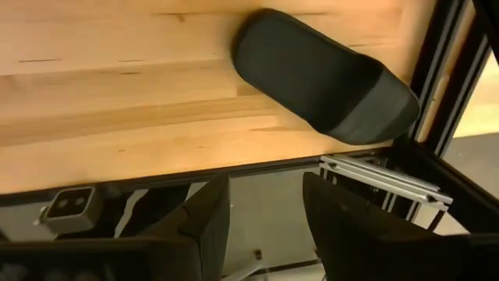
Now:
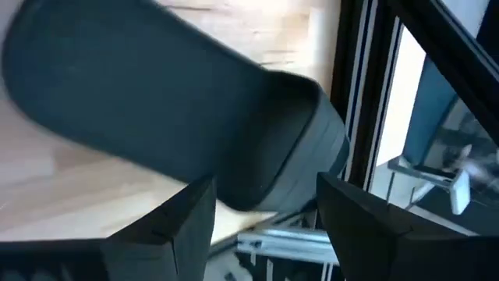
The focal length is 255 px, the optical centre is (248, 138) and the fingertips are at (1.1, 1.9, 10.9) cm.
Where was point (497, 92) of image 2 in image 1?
out of view
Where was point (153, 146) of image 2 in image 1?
[283, 90]
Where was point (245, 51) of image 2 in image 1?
[344, 37]
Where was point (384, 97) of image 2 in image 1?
[471, 79]
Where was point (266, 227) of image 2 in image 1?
[342, 157]
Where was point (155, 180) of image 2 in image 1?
[279, 109]
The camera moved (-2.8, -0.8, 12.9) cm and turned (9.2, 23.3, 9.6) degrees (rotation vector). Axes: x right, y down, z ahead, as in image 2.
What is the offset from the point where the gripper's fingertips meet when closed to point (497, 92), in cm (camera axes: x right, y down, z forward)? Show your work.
Same point in image 1: out of view, so can't triangulate
Depth by eye ≈ 14.6 cm
Right of the camera ≈ 14.4 cm
Down from the camera ≈ -2.7 cm
From the fingertips = (right, down, depth) - fingertips = (14.4, -2.7, 14.6) - (1.1, 1.9, 10.9) = (13.3, -4.6, 3.7) cm
Between the fingers? no
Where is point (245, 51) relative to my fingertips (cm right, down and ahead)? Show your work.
Same point in image 1: (344, 37)
Lens distortion: small
With the camera's turn undone = (344, 37) rotated by (-9.2, -23.3, -9.6) degrees = (222, 81)
Parallax in y = 81 - 51 = 30 px
Pixels from centre = 81 - 138 = -57 px
Depth = (focal length · move down - pixels from centre · move ahead) / parallax = (255 · (-0.8) - (-57) · 12.9) / 30 = (-204 - (-735.3)) / 30 = 531.3 / 30 = 17.7 cm
Right of the camera = (x - centre x) · depth / focal length = (245 - 248) · 17.7 / 255 = -0.2 cm
Down from the camera = (y - centre y) · depth / focal length = (51 - 138) · 17.7 / 255 = -6.0 cm
From the fingertips = (right, down, depth) - fingertips = (-0.2, -6.0, 17.7) - (1.1, 1.9, 10.9) = (-1.3, -7.9, 6.8) cm
Between the fingers? no
